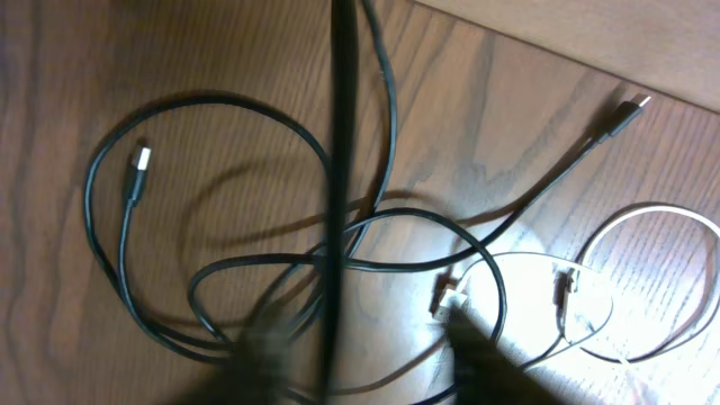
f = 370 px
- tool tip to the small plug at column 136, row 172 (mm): 176
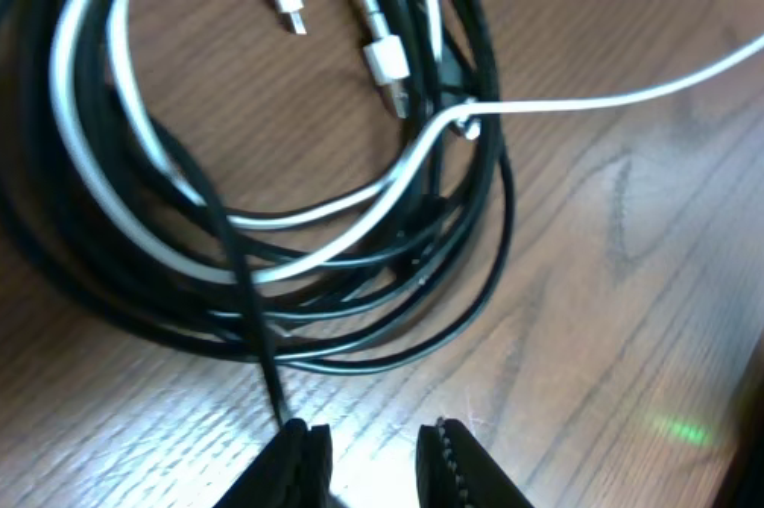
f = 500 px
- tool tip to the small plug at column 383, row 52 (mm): 126
